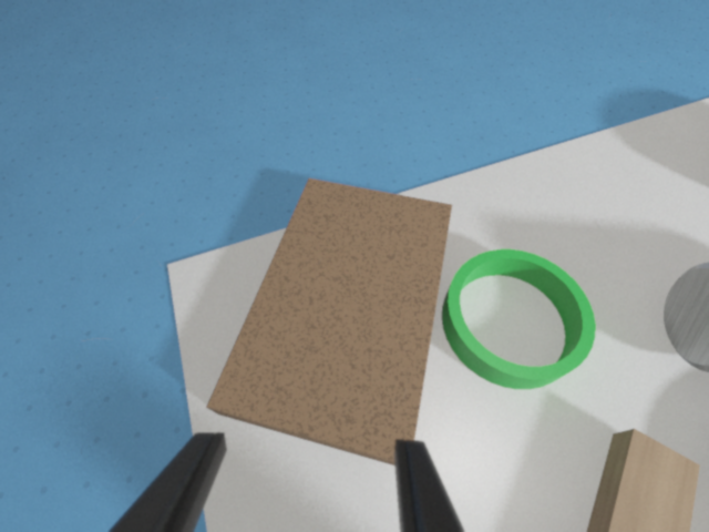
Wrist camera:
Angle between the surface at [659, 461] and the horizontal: 0 deg
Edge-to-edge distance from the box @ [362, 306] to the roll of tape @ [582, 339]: 0.6 cm
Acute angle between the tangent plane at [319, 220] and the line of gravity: 90 deg
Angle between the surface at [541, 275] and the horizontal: 90 deg
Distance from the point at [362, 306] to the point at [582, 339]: 13.5 cm
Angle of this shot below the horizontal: 58 deg
